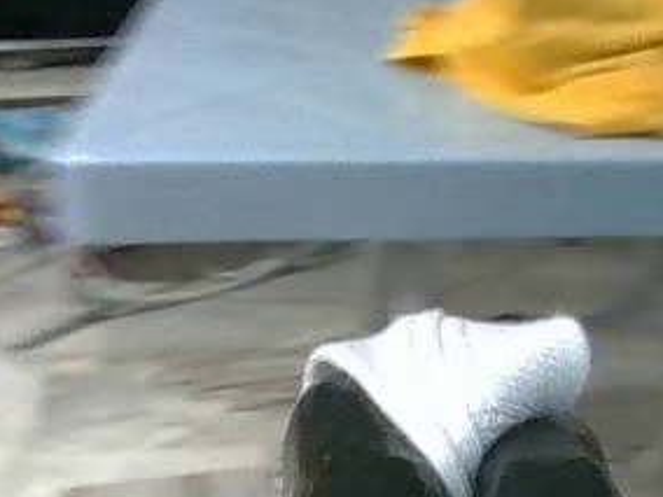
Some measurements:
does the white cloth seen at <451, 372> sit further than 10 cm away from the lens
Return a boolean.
false

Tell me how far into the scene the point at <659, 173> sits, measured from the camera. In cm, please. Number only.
45.3

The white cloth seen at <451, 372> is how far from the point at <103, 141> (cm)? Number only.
41.6

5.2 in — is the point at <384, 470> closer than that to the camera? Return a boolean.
true

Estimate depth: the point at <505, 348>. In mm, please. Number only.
88

